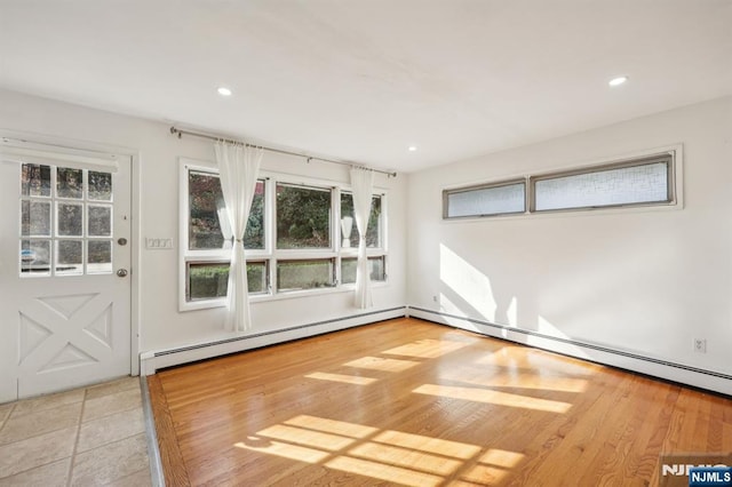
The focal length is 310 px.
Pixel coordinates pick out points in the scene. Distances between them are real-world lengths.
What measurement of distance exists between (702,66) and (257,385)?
437 cm

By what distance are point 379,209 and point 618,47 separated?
3.72m

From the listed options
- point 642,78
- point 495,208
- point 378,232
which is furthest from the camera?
point 378,232

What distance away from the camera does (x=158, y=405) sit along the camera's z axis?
98.4 inches

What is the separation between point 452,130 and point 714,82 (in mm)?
2079

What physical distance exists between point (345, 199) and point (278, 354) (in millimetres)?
2481

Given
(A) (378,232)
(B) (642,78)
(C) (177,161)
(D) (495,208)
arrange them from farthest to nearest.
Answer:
1. (A) (378,232)
2. (D) (495,208)
3. (C) (177,161)
4. (B) (642,78)

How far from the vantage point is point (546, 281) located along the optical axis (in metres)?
3.81

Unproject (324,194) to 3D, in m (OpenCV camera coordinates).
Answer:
(-0.63, -0.73, 4.66)

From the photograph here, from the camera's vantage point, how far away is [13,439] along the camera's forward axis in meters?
2.06

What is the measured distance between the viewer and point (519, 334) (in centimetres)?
402

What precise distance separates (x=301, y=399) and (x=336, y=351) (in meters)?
1.18

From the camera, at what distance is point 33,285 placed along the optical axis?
2646mm

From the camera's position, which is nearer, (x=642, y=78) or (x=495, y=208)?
(x=642, y=78)

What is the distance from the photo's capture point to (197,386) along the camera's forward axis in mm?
2842

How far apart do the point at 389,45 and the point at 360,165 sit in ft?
9.52

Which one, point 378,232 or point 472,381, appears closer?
point 472,381

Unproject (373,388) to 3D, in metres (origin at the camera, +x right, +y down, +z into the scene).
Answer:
(0.07, 1.32, 2.81)

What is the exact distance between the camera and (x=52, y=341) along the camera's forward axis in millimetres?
2697

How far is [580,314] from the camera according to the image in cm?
351

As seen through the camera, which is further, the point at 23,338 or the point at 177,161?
the point at 177,161

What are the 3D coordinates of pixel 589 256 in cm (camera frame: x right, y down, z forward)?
(249, 15, 344)

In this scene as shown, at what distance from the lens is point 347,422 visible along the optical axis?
228 centimetres
